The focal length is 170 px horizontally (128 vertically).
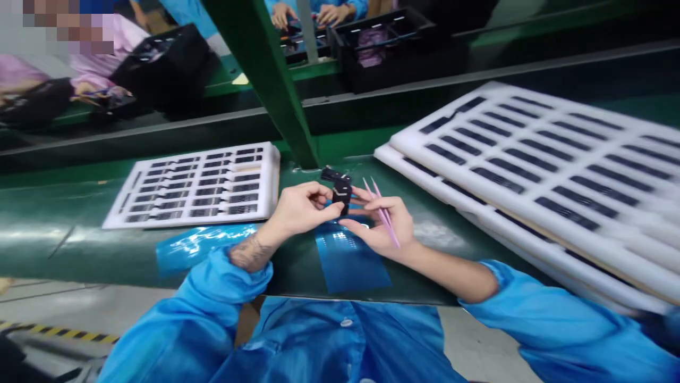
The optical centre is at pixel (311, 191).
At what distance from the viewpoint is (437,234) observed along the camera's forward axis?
1.017 ft

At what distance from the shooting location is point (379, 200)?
0.220 metres

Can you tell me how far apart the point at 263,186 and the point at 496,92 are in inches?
20.45

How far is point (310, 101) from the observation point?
1.863 feet

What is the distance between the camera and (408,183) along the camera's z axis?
0.373 meters

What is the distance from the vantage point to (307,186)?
0.822 feet

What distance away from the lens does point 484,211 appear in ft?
0.875

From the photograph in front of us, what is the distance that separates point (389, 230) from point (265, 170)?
0.976ft

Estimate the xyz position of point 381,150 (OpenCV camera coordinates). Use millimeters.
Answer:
(146, -114, 348)

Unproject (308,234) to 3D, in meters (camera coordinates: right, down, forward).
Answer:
(-0.005, 0.120, 0.356)

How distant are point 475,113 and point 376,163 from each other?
20.0 centimetres

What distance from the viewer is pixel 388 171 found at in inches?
15.21

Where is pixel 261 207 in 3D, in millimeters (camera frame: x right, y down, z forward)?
(-102, 40, 341)

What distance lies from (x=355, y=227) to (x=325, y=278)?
0.164 meters

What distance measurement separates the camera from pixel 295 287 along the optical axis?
321 mm

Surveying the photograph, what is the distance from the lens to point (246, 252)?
0.816ft
